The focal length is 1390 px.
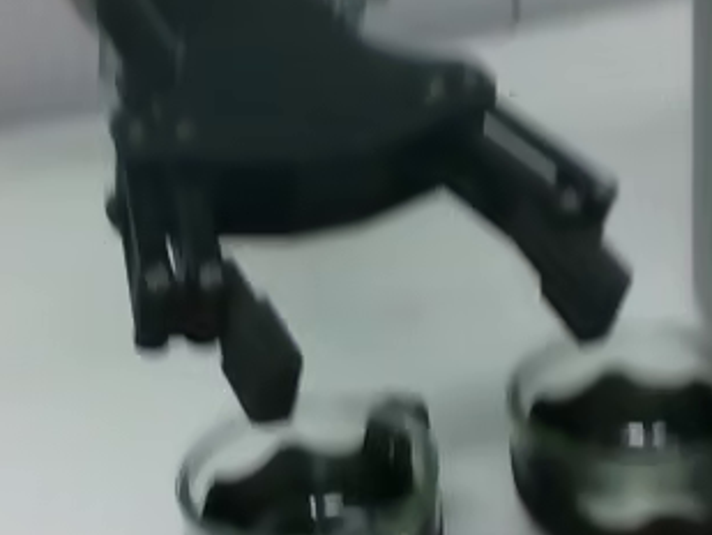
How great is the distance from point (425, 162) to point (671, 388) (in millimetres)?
138

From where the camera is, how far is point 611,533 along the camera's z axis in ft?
1.28

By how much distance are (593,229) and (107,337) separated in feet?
0.86

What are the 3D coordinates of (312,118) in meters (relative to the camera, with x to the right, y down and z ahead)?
(-0.010, -0.035, 0.330)

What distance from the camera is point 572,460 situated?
15.14 inches

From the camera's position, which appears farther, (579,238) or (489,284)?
(489,284)

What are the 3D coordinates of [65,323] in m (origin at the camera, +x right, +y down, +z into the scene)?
(-0.119, 0.023, 0.568)

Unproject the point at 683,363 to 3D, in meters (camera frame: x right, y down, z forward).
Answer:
(0.101, 0.030, 0.434)

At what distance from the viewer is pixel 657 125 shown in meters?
0.67

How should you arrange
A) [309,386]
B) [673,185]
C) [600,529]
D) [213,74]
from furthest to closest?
[673,185] → [309,386] → [600,529] → [213,74]

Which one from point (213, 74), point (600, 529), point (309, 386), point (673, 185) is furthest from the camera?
point (673, 185)

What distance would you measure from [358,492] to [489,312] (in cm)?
13.7

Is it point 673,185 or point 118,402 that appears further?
point 673,185

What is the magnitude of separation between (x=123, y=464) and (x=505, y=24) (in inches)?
17.13

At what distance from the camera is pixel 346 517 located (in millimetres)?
424

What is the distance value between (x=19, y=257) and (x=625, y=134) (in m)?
0.28

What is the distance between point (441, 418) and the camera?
1.580 feet

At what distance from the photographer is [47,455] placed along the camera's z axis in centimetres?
48.7

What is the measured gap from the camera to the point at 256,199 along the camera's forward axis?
0.33m

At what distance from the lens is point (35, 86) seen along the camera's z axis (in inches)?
30.98

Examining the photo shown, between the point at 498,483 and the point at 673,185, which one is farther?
the point at 673,185

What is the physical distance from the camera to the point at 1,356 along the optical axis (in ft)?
1.80

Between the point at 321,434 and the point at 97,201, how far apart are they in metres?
0.28
